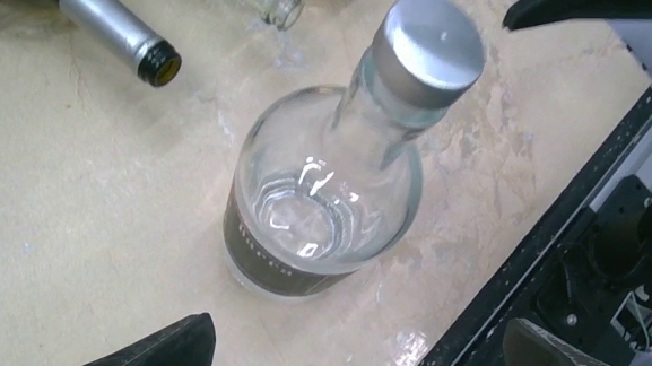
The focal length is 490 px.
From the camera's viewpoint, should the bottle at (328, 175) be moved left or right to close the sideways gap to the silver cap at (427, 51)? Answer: right
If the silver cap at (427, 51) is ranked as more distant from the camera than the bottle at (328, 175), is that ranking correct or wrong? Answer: wrong
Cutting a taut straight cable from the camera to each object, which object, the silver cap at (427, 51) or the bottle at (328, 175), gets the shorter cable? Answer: the silver cap
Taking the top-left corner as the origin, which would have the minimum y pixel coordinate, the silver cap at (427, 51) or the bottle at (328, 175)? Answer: the silver cap
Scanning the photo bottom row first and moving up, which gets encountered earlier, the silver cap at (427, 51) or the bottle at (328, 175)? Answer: the bottle
